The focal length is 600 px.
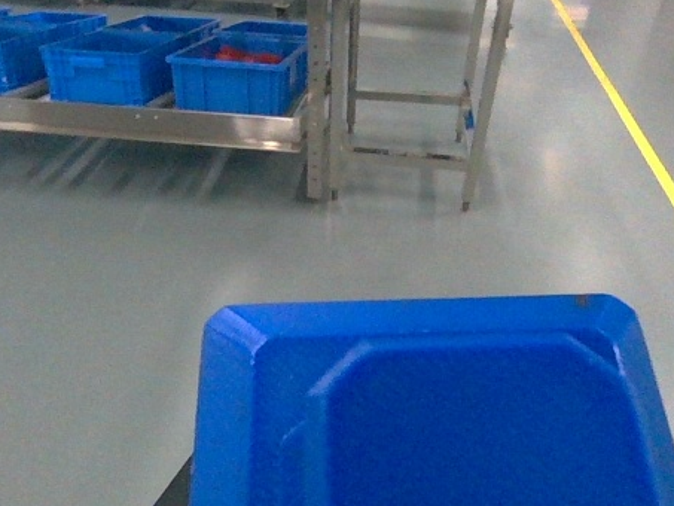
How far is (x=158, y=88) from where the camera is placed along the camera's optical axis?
1963mm

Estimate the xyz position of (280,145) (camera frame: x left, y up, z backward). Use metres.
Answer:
(0.171, 0.326, -1.864)

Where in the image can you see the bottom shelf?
[79,118]

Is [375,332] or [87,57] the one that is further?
[87,57]

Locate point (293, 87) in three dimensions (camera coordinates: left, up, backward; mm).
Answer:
(136, 528, -1964)

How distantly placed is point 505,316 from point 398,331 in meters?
0.013

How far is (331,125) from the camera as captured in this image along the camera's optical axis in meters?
2.002

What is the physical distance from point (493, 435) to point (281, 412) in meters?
0.022

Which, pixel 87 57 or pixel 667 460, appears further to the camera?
pixel 87 57

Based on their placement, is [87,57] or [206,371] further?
[87,57]

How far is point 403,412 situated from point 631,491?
2.5 cm

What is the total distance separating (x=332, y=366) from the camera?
62 mm

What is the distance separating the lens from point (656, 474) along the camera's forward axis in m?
0.060

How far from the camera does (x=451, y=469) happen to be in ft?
0.199

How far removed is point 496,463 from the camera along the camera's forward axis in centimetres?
6.1

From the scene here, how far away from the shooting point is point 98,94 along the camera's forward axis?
6.184ft

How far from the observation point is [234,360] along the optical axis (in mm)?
63

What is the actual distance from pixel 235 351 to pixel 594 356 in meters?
0.038
